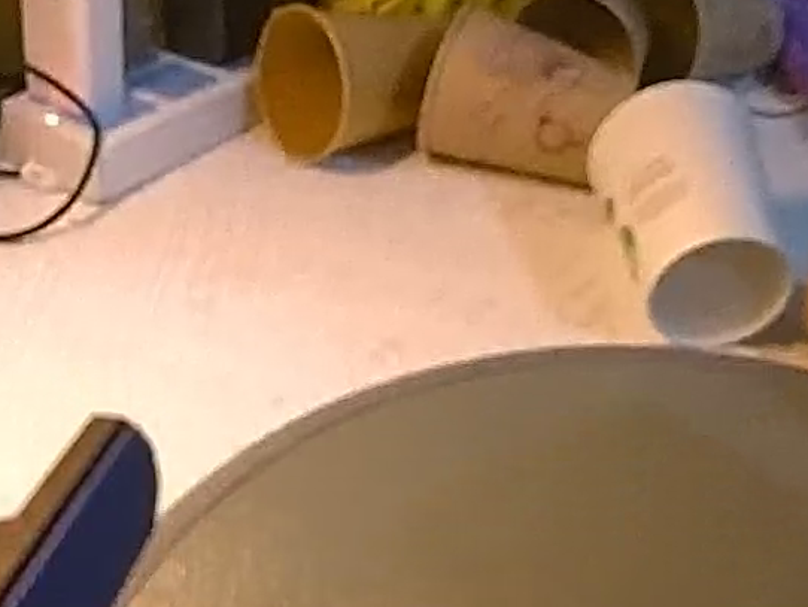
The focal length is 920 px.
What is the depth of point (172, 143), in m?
0.39
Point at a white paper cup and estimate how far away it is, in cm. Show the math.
Position in the image: (677, 172)
Endpoints: (653, 86), (722, 343)
Span in the image = sqrt((722 - 653)^2 + (343 - 86)^2) = 266 px
Physical span: about 10.1 cm
Distance = focal length * physical span / span in the image = 920 * 10.1 / 266 = 34.9 cm
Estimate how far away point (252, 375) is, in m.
0.28
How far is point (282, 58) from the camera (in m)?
0.42
